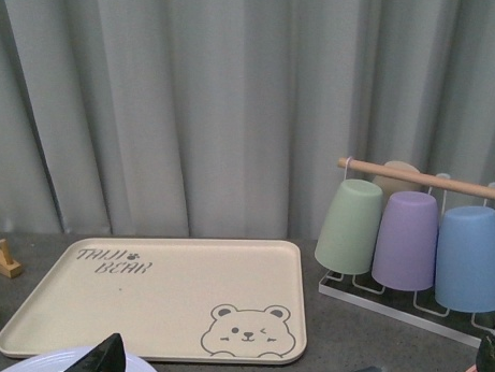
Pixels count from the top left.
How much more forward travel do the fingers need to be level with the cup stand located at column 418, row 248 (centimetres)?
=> 35.8 centimetres
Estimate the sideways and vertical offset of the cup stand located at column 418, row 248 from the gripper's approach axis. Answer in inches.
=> 7.1 inches to the right, 7.1 inches down
